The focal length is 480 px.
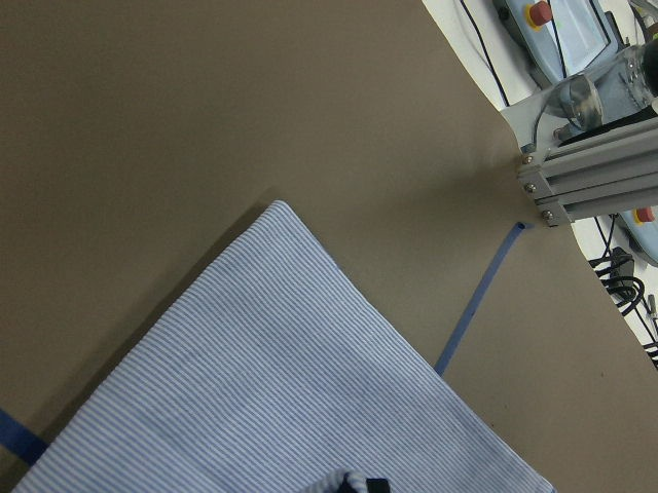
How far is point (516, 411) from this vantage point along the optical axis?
396mm

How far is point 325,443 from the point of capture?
0.932 feet

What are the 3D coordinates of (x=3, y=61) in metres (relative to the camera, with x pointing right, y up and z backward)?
(-0.152, 0.088, -0.221)

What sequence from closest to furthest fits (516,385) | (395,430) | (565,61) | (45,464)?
(45,464), (395,430), (516,385), (565,61)

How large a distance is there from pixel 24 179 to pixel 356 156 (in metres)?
0.199

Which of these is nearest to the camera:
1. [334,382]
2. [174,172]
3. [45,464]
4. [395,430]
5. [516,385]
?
[45,464]

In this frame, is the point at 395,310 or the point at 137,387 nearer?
the point at 137,387

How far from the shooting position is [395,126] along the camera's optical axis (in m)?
0.359

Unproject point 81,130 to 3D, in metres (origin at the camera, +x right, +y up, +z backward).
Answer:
(-0.122, 0.059, -0.236)

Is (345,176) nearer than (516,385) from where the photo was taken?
Yes

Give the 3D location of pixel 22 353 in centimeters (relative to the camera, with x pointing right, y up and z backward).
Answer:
(-13.5, -4.6, -20.9)

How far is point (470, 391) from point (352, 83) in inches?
9.73

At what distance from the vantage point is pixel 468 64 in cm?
59.4

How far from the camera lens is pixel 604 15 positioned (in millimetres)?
756

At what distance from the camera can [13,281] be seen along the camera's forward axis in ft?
0.694

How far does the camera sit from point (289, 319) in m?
0.283

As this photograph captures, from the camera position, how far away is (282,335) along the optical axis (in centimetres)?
27.9

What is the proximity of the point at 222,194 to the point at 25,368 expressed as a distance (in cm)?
12.8

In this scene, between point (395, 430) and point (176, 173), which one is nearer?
point (176, 173)

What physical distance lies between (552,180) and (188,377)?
343 mm

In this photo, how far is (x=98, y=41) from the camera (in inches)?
9.69

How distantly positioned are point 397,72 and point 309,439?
270 mm

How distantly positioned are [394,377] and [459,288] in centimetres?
9.7
